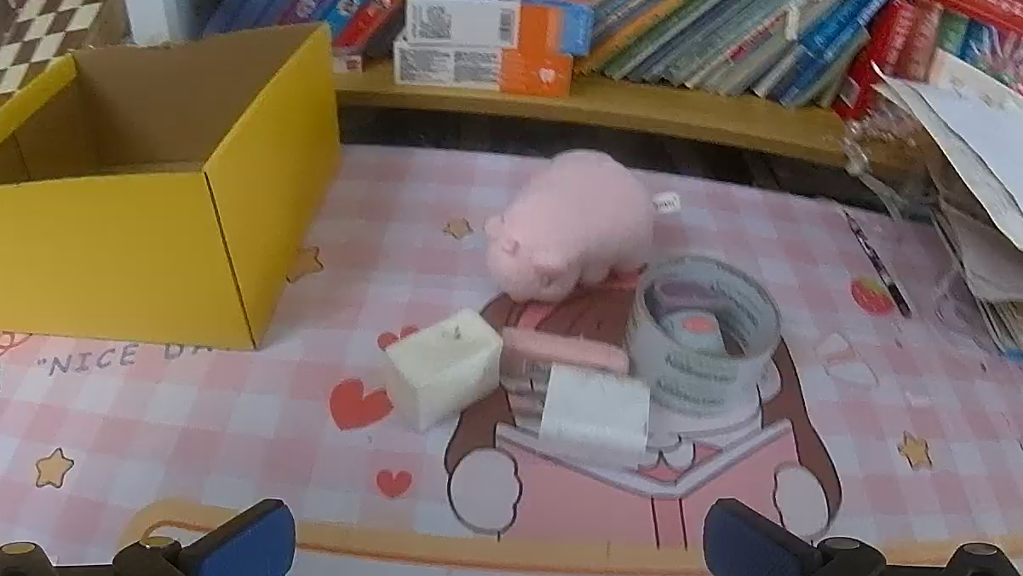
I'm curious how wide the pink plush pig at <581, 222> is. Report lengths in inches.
2.9
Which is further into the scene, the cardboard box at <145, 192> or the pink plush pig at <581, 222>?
pink plush pig
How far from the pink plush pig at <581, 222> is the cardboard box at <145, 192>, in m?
0.229
